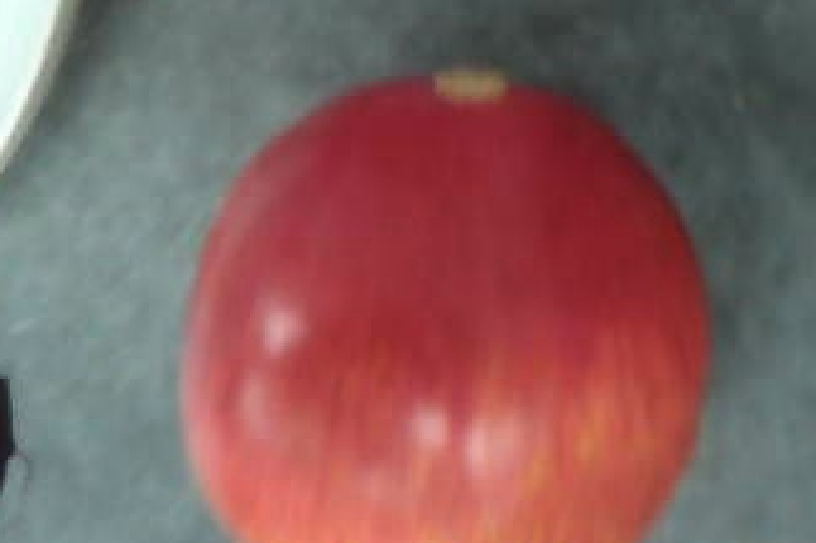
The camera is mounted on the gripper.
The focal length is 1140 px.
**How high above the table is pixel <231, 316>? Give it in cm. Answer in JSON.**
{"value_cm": 6.7}

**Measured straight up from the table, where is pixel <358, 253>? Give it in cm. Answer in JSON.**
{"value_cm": 6.8}

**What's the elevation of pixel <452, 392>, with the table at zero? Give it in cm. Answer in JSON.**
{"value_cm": 7.4}

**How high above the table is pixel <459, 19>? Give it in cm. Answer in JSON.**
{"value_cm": 0.0}

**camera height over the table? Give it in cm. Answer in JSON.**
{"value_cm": 20.3}

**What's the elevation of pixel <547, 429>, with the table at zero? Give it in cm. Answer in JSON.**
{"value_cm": 6.9}

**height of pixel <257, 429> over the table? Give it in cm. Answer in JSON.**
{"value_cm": 7.3}

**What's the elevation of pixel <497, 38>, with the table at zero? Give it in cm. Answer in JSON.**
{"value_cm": 0.0}

